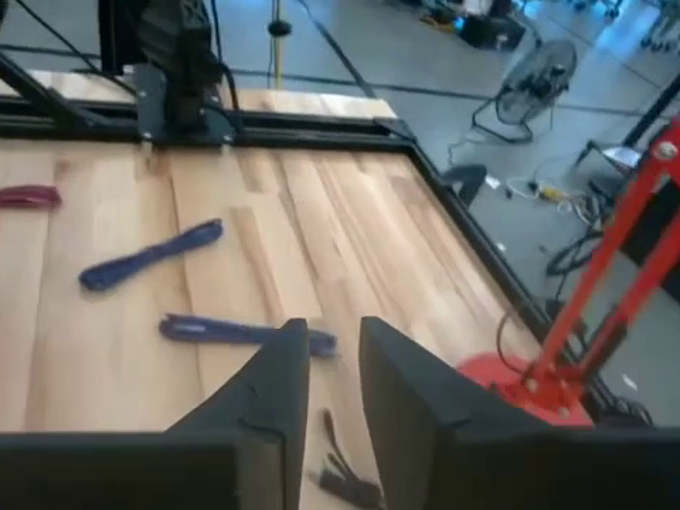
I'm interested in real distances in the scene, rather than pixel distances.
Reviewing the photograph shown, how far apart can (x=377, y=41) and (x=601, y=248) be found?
391.7 centimetres

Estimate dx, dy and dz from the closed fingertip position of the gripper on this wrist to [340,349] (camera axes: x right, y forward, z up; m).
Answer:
(0.000, 0.355, -0.076)

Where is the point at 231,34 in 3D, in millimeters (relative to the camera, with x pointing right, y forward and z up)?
(-765, 3163, 1547)

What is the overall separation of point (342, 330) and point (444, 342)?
0.117 meters

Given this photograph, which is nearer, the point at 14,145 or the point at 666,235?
the point at 666,235

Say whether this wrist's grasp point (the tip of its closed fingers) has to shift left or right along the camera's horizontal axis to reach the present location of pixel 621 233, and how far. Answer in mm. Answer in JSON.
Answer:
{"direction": "right", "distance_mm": 181}

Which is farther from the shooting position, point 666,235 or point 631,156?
point 631,156

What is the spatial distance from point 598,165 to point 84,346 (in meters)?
3.382

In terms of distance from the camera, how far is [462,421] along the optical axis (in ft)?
0.206

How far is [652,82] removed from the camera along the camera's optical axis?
15.853ft

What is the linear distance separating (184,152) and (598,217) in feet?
8.491

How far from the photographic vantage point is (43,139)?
549 millimetres

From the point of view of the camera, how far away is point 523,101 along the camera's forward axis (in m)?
3.128

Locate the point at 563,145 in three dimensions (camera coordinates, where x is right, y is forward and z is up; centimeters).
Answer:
(151.5, 330.7, 75.1)

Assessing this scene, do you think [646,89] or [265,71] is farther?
[646,89]

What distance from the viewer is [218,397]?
0.213 ft

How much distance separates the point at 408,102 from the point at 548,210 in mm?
1156

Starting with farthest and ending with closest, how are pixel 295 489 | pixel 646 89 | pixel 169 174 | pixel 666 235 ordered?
pixel 646 89 → pixel 169 174 → pixel 666 235 → pixel 295 489

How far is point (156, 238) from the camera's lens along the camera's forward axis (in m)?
0.493

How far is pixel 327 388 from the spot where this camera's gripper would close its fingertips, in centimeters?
33.6

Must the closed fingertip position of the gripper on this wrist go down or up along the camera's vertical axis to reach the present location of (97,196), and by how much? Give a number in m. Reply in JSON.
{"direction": "up", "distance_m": 0.088}

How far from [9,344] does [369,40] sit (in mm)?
3928

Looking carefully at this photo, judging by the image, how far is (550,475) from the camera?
44 millimetres

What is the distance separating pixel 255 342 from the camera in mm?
436

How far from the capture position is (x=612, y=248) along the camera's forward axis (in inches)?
12.71

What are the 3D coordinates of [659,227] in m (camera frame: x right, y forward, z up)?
(1.461, 2.261, 0.126)

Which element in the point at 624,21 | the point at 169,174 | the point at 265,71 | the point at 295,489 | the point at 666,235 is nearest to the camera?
the point at 295,489
